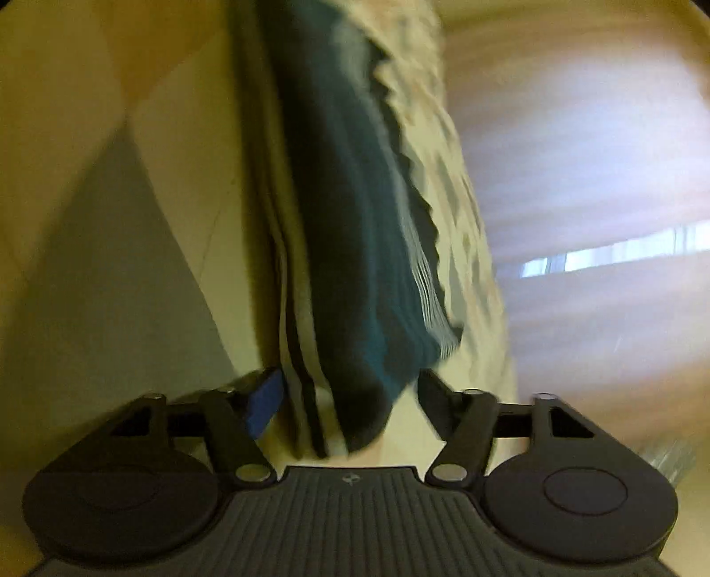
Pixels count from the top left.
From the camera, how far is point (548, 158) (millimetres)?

1364 mm

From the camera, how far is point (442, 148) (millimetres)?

692 mm

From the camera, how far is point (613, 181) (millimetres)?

1216 mm

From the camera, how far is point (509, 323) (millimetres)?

1568 mm

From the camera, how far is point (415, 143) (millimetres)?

451 mm

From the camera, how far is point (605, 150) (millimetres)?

1205 mm

